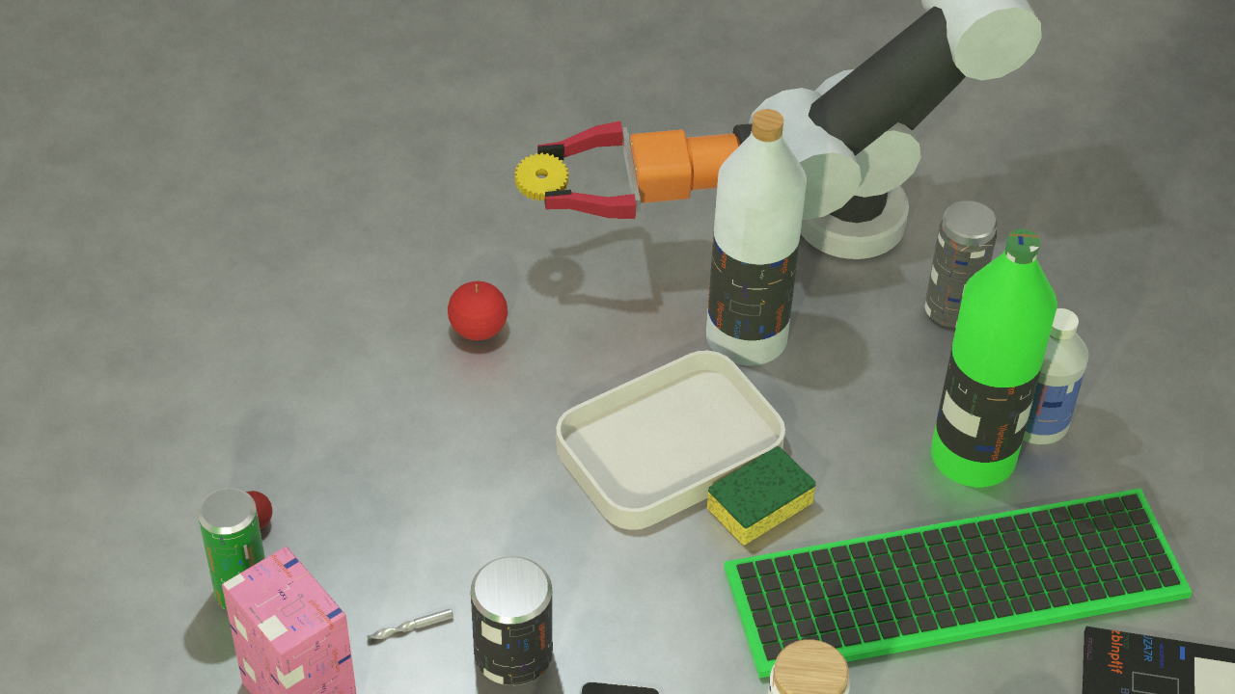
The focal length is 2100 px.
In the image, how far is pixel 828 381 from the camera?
87.17 inches

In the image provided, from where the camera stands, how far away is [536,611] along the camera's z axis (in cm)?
188.2

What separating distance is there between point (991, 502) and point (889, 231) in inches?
14.15

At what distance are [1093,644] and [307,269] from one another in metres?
0.930

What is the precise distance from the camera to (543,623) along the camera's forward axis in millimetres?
1901

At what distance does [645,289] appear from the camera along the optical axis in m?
2.297

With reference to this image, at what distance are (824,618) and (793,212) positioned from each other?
0.400m

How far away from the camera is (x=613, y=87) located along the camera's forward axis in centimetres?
251.8

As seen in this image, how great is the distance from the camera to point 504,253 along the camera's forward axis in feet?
7.645

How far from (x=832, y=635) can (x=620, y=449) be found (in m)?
0.307

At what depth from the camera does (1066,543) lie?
2058 millimetres

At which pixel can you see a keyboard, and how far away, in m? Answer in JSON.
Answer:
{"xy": [957, 579], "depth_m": 2.026}

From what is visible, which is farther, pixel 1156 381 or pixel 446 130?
pixel 446 130

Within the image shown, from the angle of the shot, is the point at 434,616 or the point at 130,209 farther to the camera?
the point at 130,209

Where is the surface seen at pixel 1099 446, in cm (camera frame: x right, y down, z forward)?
(49.7, 10.3, 216.2)

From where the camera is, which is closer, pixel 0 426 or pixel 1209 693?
pixel 1209 693

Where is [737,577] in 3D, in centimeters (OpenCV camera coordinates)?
(11.6, 22.3, 202.6)

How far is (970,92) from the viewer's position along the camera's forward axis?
8.286ft
